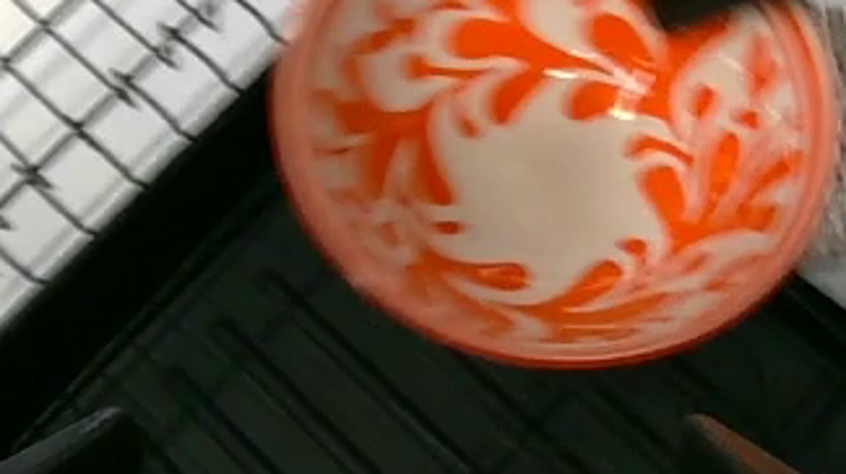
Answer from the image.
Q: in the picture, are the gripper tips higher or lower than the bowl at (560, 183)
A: lower
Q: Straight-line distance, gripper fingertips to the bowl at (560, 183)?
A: 12.1 cm
